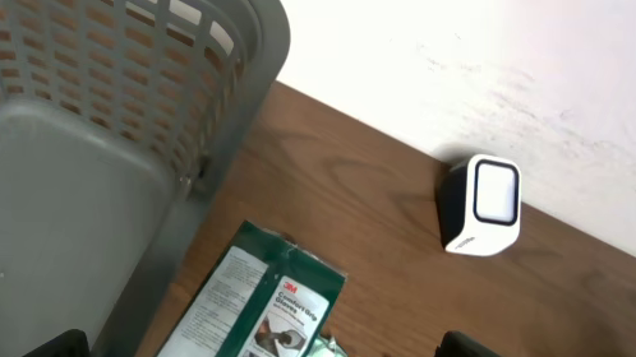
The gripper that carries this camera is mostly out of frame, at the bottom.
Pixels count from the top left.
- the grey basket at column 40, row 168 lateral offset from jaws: left by 9 inches
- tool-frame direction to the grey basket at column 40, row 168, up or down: down
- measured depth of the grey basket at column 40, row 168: 17 inches
